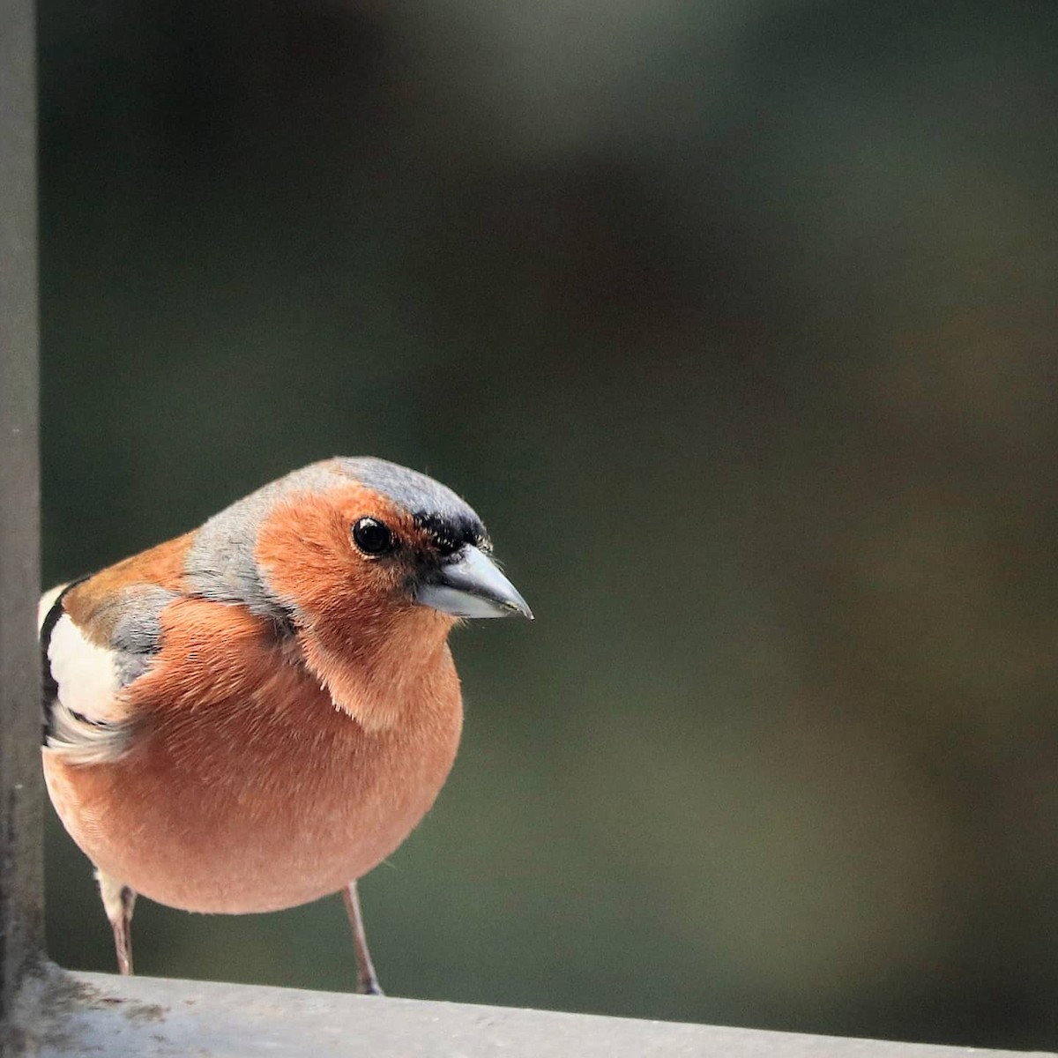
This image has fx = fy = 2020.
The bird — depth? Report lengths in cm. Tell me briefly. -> Roughly 26.5 cm from the viewpoint.
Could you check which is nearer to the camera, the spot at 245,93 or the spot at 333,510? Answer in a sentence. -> It's the spot at 333,510.
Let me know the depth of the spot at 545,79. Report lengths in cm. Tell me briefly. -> Somewhere near 37.6 cm.
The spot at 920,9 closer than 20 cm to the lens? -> nope
